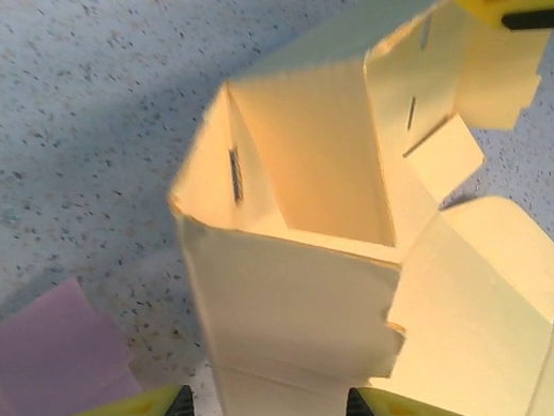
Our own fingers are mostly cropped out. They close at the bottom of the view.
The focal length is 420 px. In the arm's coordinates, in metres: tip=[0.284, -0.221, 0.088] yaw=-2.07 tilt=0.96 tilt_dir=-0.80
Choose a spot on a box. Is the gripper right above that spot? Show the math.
Box: pixel (291, 321)
Spot straight below the gripper: (238, 415)
Offset right in the image ~ -0.002 m
Offset up in the image ~ 0.015 m
Image right, in the arm's axes = (cos(yaw), sin(yaw)) = (cos(-2.07), sin(-2.07)) = (-0.479, -0.878)
Image up, in the arm's axes = (-sin(yaw), cos(yaw)) = (0.878, -0.479)
Move = offset right * image right + offset up * image up = -0.002 * (-0.479, -0.878) + 0.015 * (0.878, -0.479) = (0.014, -0.005) m
New position = tip + move = (0.284, -0.221) + (0.014, -0.005) = (0.298, -0.226) m
Distance to move = sqrt(0.014**2 + (-0.005)**2) = 0.015 m
Lined up (within 0.02 m)? 0.015 < 0.02, so yes
